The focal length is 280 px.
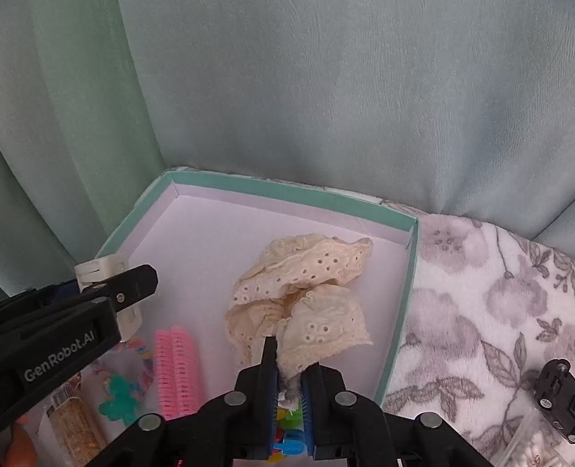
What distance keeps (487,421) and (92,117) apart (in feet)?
1.267

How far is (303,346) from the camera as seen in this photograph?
4.11 inches

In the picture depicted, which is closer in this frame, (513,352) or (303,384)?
(303,384)

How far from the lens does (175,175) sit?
0.841 feet

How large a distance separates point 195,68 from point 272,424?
226 millimetres

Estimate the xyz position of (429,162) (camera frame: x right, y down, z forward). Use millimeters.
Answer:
(107, -57, 187)

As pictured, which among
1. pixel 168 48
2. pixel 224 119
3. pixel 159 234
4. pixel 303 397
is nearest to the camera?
pixel 303 397

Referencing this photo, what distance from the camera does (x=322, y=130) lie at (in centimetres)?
20.0

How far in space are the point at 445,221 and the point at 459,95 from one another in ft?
0.349

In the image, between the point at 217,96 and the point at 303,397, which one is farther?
the point at 217,96

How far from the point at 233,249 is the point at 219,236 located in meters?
0.021

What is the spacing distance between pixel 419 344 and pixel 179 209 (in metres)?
0.240

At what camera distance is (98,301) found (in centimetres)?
8.4

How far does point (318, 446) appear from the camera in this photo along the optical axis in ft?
0.181

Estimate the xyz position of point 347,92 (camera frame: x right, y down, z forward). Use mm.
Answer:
(40, -98, 169)

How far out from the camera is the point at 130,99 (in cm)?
23.3

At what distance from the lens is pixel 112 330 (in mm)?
84

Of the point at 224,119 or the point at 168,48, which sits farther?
the point at 224,119

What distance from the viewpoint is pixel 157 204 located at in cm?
25.2

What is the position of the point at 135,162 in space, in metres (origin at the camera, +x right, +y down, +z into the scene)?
(-0.172, -0.087, 0.276)

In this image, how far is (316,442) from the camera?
0.056m

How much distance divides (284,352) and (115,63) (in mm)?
285

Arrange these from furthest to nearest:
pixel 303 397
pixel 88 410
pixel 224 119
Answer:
pixel 224 119 > pixel 88 410 > pixel 303 397
